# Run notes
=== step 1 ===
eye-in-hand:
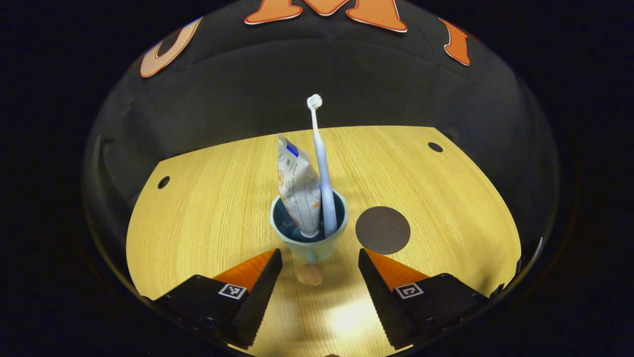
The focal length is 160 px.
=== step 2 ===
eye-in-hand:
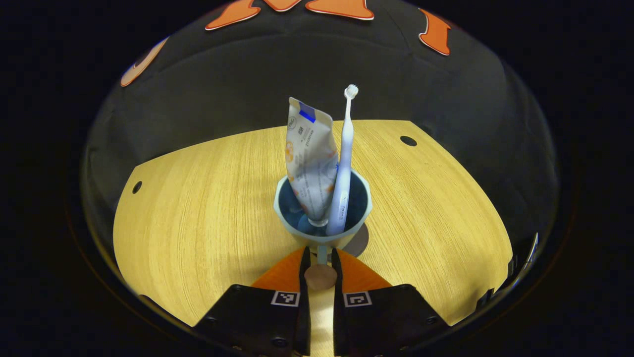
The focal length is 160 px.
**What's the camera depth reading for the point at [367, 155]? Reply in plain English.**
Roughly 32.3 centimeters.

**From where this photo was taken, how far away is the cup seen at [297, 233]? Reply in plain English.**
Roughly 11.5 centimeters from the viewpoint.

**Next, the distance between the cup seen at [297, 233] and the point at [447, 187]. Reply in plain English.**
I'd say 35.2 centimeters.

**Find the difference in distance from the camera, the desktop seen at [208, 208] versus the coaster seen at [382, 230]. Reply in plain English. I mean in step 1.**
Something like 3.4 centimeters.

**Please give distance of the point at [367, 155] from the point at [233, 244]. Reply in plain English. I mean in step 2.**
Approximately 31.6 centimeters.

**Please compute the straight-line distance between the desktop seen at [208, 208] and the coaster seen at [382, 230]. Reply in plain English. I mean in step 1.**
Around 31.5 centimeters.

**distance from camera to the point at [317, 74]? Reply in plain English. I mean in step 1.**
Around 28.7 centimeters.

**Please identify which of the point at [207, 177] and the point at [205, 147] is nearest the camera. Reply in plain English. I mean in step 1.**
The point at [207, 177] is in front.

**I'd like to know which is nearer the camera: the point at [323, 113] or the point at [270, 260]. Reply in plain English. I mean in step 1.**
Going with the point at [270, 260].

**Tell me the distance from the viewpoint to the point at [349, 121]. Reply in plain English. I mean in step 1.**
Roughly 41.6 centimeters.

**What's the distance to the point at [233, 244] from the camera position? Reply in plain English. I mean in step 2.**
Its depth is about 20.1 centimeters.

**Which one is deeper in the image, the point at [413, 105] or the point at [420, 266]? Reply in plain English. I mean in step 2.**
Farther: the point at [413, 105]

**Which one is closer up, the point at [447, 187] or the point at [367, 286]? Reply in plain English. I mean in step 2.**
The point at [367, 286].

